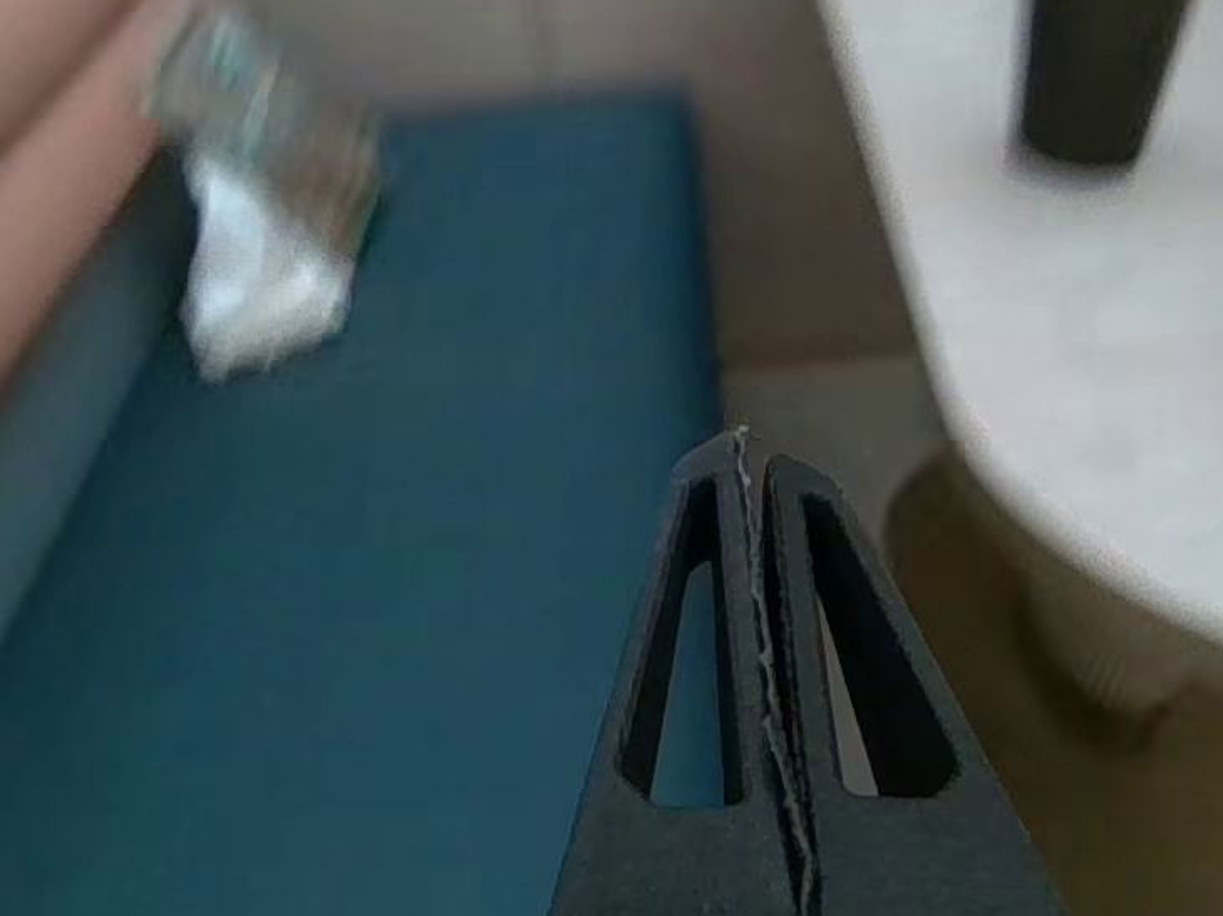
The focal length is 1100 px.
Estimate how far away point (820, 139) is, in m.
1.380
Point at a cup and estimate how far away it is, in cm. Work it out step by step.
Pixel: (1101, 30)
Edges: (1025, 24), (1178, 40)
Apparent size = √((1178 − 1025)² + (40 − 24)²) = 154 px
Real size ≈ 6.4 cm
Depth = focal length × real size / apparent size = 1100 × 6.4 / 154 = 45.7 cm
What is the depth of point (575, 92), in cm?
133.5
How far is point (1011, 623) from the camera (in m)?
1.231
